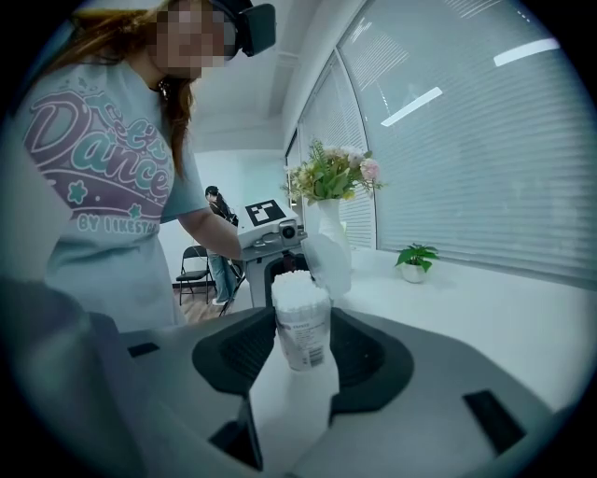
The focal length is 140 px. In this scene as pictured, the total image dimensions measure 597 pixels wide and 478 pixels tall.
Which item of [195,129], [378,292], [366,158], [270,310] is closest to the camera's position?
[270,310]

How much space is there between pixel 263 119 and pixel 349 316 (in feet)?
10.80

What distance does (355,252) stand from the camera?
0.62 meters

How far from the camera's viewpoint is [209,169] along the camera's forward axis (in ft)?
7.09

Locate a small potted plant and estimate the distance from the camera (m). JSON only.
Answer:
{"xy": [414, 261], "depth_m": 0.246}

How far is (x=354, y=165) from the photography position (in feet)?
0.94

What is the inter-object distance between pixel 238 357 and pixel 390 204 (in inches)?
27.19

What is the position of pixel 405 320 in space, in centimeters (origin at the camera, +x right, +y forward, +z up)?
(14.0, 15.2, -11.2)

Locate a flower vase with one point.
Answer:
[329, 233]

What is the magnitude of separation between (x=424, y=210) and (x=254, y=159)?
268.0 cm

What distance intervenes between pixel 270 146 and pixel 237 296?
110.53 inches

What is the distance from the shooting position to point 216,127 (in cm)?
205.0

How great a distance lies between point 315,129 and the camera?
1158 mm

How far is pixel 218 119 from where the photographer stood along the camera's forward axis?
2.02 m

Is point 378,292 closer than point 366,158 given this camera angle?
Yes

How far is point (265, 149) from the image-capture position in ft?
7.58

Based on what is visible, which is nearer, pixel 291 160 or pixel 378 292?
pixel 378 292

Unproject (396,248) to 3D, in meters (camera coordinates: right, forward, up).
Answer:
(0.411, 0.551, -0.042)

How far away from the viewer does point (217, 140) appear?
6.911ft
